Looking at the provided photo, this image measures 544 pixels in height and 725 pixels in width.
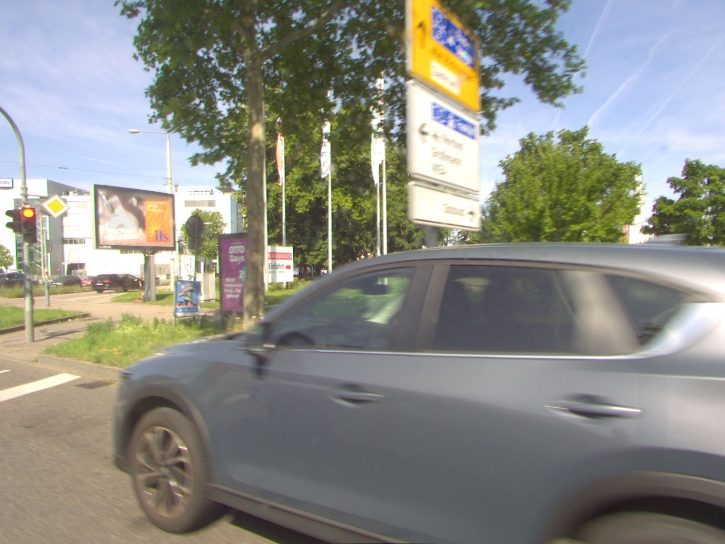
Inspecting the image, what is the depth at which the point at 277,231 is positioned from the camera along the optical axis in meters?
51.2

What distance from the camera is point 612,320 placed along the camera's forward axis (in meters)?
1.60

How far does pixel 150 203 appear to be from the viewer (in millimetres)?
22612

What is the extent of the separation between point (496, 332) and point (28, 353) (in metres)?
10.5

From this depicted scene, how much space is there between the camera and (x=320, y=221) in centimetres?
4878

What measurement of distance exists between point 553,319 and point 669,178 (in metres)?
33.3

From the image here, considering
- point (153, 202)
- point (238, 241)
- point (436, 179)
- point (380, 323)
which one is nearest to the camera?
point (380, 323)

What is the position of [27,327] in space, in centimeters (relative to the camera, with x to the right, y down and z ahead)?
(-969, 157, 1329)

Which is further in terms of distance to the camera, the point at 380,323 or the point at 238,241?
the point at 238,241

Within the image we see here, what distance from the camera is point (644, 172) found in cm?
1823

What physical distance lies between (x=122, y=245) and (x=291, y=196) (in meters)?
26.9

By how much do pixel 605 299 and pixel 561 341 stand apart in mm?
1480

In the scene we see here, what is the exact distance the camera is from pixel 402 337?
3.66 metres

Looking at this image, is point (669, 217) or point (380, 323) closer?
point (380, 323)

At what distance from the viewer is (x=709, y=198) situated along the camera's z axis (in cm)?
2615

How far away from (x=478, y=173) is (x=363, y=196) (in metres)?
44.0

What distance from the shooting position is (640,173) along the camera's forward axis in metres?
18.1

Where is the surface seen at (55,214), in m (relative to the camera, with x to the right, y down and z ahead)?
(-7.48, -1.35, 11.22)

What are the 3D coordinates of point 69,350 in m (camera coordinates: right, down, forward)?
(-5.44, 1.40, 8.49)

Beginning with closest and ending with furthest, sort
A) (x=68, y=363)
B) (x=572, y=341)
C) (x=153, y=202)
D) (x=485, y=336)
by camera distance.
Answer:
1. (x=485, y=336)
2. (x=572, y=341)
3. (x=68, y=363)
4. (x=153, y=202)

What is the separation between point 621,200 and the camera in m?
12.8

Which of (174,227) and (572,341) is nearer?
(572,341)

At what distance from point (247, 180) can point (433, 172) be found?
12.1 feet
